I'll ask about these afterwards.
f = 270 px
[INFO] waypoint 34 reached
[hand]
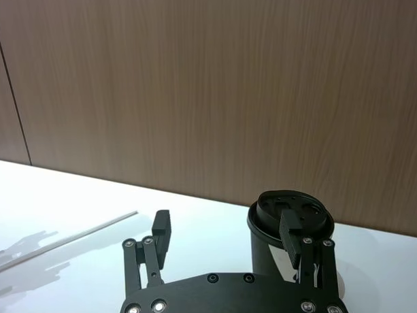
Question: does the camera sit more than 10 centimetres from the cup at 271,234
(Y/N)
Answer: Y

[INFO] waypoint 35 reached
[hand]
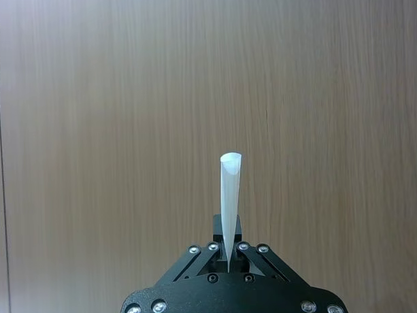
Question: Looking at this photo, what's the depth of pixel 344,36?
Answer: 21.5 centimetres

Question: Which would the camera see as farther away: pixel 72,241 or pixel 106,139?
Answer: pixel 72,241

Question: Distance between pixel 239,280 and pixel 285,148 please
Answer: 15.1 centimetres

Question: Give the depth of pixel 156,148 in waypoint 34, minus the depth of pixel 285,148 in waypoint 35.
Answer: 25.6 centimetres

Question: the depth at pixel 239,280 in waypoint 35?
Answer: 12.0 centimetres

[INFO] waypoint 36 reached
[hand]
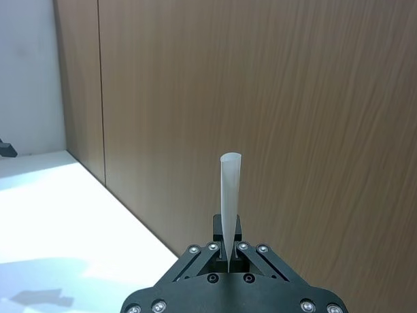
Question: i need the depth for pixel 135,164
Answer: 61.4 centimetres

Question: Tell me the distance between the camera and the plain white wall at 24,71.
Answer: 85.2 centimetres

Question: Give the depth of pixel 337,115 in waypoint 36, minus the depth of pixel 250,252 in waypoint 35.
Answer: 11.9 centimetres

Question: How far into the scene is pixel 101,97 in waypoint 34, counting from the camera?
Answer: 50.0 centimetres

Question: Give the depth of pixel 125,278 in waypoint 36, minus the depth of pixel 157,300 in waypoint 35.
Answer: 36.6 centimetres

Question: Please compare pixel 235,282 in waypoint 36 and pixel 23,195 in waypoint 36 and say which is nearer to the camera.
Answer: pixel 235,282 in waypoint 36

